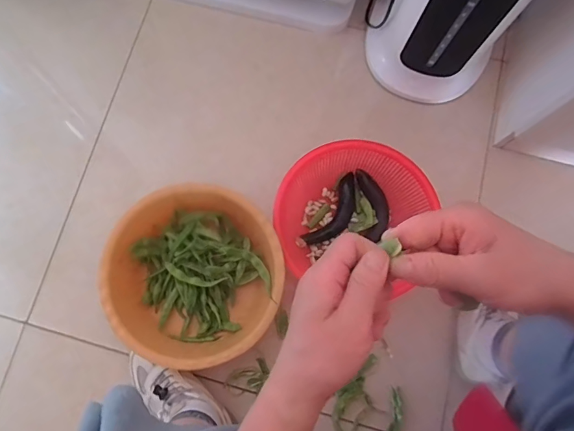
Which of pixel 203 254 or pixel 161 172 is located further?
pixel 161 172

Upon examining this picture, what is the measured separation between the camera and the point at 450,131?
2.816 ft

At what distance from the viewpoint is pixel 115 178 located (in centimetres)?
82.0

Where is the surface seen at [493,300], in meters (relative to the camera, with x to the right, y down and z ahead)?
(0.131, 0.054, 0.269)

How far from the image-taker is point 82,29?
88.2cm

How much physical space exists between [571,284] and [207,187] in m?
0.552

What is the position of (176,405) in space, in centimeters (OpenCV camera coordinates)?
(-17.3, 29.6, 61.6)

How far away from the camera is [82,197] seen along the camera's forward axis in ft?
2.635

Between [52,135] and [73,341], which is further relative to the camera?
[52,135]

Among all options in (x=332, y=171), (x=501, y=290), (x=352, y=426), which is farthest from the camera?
(x=332, y=171)

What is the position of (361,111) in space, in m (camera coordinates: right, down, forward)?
(0.155, -0.218, 0.866)

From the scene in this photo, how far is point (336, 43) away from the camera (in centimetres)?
86.3

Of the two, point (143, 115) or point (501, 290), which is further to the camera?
point (143, 115)

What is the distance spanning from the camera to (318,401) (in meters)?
0.264

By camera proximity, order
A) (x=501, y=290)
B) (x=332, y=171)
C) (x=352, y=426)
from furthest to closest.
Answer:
1. (x=332, y=171)
2. (x=352, y=426)
3. (x=501, y=290)

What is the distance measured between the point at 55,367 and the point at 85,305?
12.0cm

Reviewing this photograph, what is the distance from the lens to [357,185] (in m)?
0.801

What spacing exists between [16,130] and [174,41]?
38.6 centimetres

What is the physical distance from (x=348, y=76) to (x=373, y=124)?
114mm

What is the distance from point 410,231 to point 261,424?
0.166 meters

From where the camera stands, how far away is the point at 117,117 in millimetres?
837

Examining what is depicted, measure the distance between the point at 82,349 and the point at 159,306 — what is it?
6.67 inches

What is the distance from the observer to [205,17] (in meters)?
0.857
